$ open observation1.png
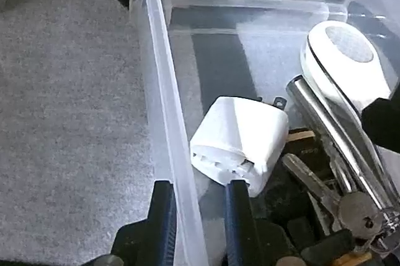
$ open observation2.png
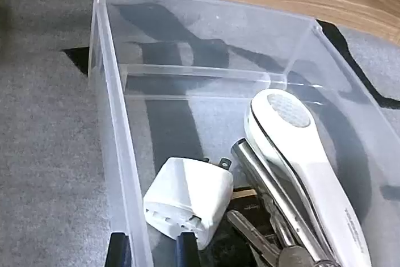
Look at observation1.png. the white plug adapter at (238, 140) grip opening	3.7 cm
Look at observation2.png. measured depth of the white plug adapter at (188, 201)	15.8 cm
